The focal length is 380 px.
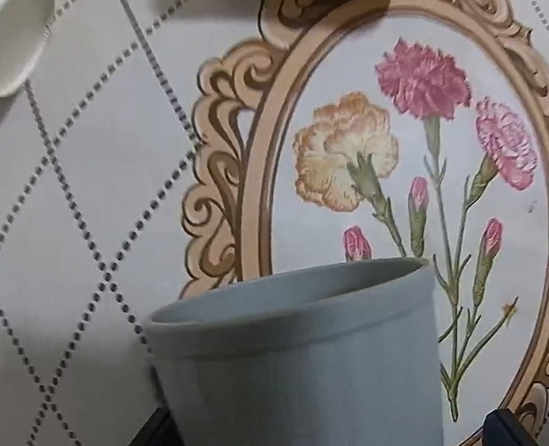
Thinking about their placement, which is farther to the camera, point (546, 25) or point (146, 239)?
point (546, 25)

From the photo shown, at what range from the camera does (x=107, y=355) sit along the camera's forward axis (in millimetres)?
141

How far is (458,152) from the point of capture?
0.162m

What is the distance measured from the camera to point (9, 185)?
0.472 feet

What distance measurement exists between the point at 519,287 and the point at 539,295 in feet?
0.053

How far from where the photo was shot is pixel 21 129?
14.7 centimetres

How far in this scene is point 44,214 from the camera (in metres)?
0.144

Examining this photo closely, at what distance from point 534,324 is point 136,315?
0.626 feet

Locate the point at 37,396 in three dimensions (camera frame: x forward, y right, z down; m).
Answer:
(0.135, -0.111, 0.070)

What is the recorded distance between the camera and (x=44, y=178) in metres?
0.146

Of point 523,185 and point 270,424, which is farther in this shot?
point 523,185

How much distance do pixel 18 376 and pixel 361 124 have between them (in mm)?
189

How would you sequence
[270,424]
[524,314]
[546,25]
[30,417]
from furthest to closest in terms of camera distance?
[546,25] > [524,314] > [30,417] > [270,424]

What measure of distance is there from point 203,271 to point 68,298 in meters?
0.060

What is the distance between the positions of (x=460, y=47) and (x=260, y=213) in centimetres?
13.5

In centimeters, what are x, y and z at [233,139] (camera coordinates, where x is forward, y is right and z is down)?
(15.4, -1.7, -3.4)

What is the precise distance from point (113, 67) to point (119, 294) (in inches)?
3.93

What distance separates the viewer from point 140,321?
0.471 feet

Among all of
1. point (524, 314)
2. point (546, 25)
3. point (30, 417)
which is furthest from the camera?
point (546, 25)

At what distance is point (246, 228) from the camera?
5.93 inches

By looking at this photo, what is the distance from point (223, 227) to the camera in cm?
15.0

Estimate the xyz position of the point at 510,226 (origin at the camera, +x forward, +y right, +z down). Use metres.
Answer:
(0.162, 0.114, -0.003)

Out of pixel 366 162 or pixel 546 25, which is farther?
pixel 546 25
